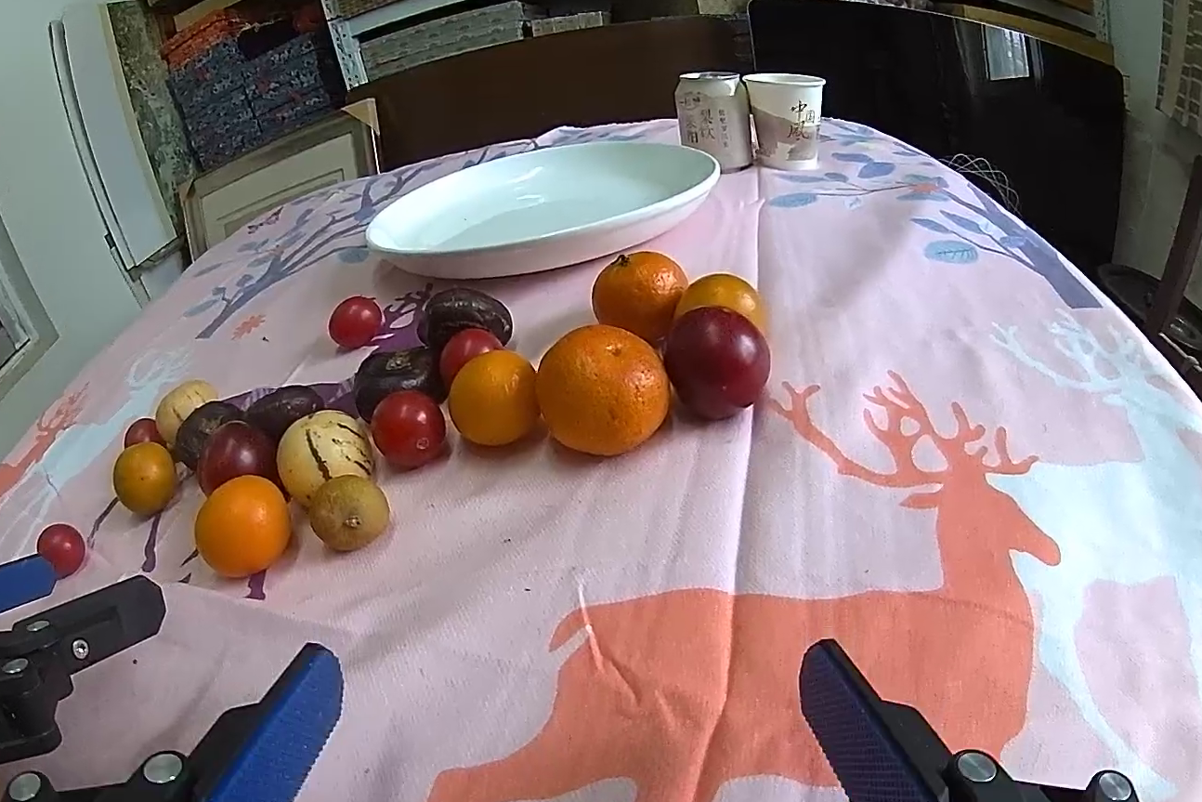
Query: To close the gap between the red tomato at (407, 421) and the paper cup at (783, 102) by moving only the red tomato at (407, 421), which way should the arm slide it in the image, left or right?
Result: right
Query: Taking horizontal pixel position as a number rising toward the right, does the red tomato at (407, 421) score higher than the paper cup?
Result: no
